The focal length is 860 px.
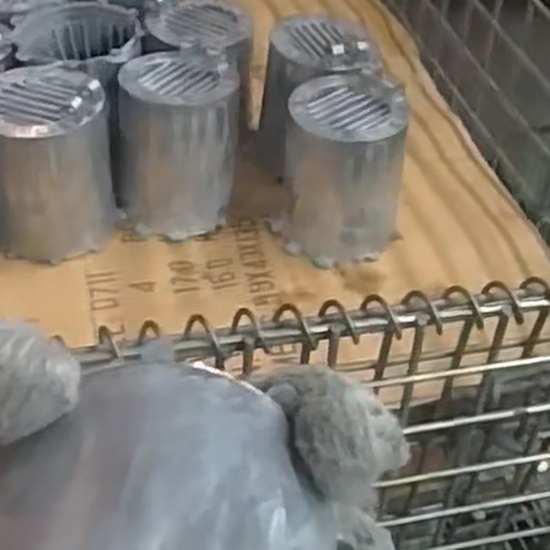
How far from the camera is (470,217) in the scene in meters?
0.699

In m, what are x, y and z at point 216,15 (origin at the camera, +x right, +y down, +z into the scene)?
(-0.047, -0.210, 0.685)

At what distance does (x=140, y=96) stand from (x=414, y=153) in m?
0.255

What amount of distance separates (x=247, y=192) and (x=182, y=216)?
7.2 centimetres

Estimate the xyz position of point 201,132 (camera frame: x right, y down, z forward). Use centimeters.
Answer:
(-5.2, -10.2, 61.1)

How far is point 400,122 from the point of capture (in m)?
0.589

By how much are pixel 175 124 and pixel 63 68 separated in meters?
0.091

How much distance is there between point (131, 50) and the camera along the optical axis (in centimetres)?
63.4

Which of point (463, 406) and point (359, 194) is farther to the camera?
point (359, 194)

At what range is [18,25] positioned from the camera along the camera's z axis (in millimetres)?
665

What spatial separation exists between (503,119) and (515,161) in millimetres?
41

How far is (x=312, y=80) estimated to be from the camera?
62.7 cm

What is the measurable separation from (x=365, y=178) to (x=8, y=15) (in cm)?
30.9

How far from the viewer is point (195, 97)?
1.968 ft

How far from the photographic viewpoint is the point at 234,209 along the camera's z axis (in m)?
0.694

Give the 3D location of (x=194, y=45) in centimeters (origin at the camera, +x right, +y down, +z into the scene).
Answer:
(-6.3, -18.0, 66.4)

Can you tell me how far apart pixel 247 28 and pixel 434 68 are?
0.836 feet

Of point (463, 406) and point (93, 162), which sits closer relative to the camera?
point (463, 406)

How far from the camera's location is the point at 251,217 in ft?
2.246

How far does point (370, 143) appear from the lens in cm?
57.2
